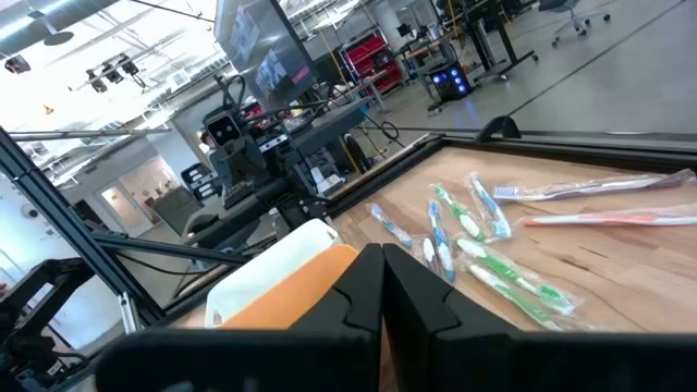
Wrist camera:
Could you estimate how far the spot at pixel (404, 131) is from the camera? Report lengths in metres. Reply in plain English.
Looking through the camera, the spot at pixel (404, 131) is about 4.41 m away.
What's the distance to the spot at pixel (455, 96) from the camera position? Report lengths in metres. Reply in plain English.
The picture puts the spot at pixel (455, 96) at a depth of 4.64 m.
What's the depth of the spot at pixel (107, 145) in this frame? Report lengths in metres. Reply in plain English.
Looking through the camera, the spot at pixel (107, 145) is about 4.42 m away.
